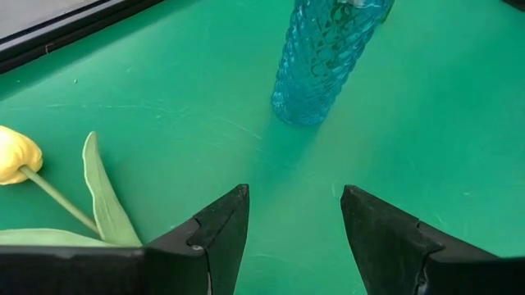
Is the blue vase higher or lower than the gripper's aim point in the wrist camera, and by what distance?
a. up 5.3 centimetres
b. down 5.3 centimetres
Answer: a.
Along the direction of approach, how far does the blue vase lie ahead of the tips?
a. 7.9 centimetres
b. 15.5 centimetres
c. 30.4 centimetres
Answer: a.
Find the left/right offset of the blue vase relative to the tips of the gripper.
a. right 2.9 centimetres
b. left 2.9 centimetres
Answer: a.
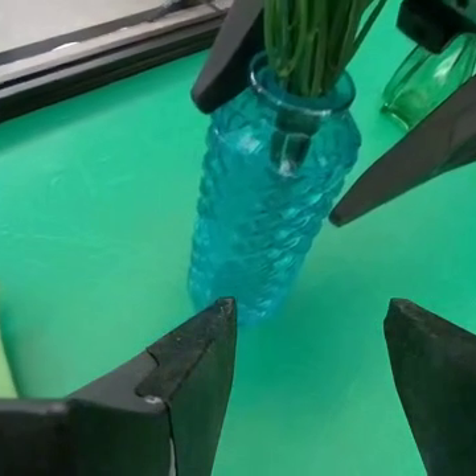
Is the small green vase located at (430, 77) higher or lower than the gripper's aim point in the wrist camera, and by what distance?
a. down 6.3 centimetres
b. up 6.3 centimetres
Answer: b.
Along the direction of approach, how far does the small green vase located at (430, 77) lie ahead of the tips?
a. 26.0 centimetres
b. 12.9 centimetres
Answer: a.
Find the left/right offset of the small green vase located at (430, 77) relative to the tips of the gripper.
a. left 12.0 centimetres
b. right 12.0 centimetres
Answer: b.
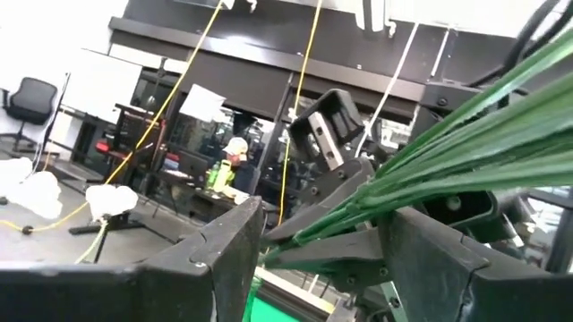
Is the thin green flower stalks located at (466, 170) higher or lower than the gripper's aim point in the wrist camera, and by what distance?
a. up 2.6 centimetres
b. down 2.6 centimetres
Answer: a.
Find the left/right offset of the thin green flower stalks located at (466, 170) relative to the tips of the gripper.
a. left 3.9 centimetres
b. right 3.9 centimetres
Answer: b.
